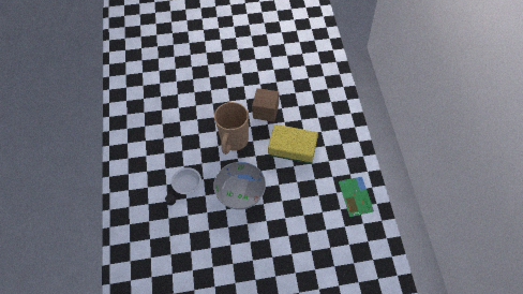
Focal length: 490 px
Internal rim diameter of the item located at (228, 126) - 6.7 cm
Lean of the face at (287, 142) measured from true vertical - 90°
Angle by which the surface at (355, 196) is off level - 0°
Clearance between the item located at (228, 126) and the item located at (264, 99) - 3.5 cm
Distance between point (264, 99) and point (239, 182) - 19.9 cm
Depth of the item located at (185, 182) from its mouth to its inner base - 1.0 cm
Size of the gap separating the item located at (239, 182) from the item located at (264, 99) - 13.5 cm
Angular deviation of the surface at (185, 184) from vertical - 89°
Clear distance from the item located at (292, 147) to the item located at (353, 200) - 7.3 cm
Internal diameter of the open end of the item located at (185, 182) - 5.5 cm
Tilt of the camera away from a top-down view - 32°
